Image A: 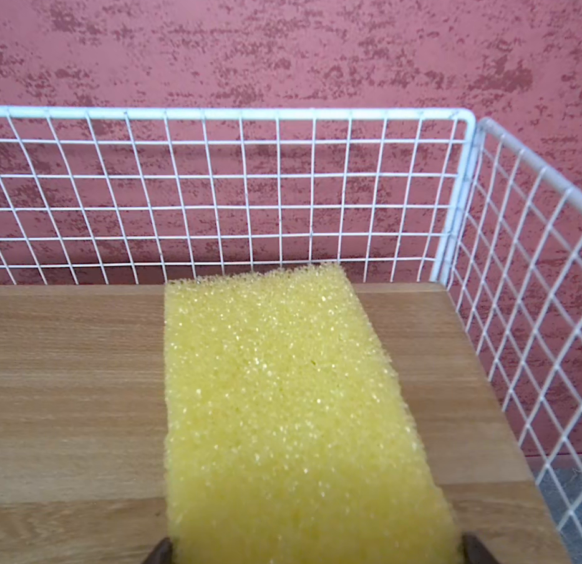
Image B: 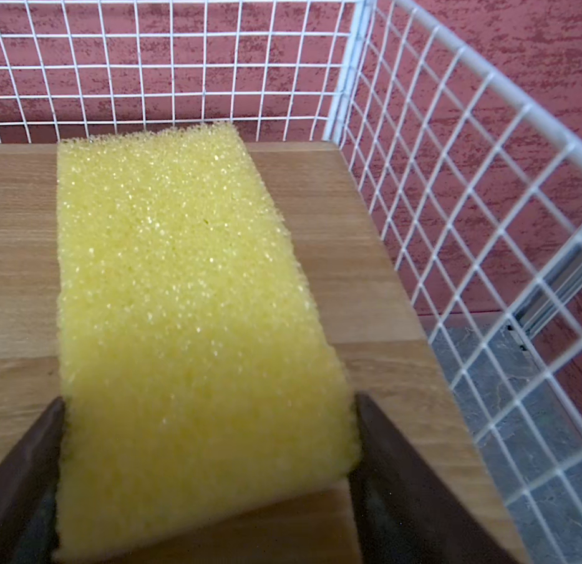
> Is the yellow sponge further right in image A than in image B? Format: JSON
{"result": "yes"}
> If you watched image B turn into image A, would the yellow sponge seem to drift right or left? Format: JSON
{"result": "right"}
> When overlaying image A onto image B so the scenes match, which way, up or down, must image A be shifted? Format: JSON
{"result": "up"}
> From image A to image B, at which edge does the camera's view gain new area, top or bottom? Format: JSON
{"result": "bottom"}
